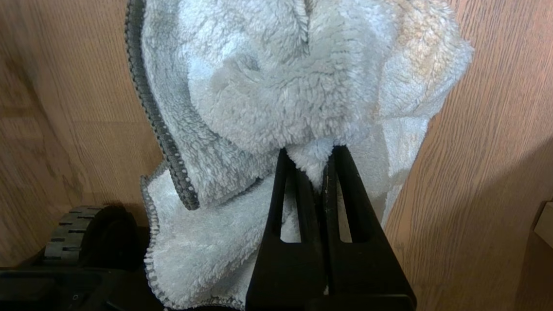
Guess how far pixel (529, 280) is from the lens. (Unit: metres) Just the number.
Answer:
0.576
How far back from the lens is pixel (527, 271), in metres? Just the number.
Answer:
0.567
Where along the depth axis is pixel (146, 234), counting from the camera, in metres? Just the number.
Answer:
0.557
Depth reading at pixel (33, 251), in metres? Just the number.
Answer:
0.595
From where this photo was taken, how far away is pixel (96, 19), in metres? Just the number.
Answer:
0.416
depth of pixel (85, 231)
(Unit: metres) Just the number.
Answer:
0.437
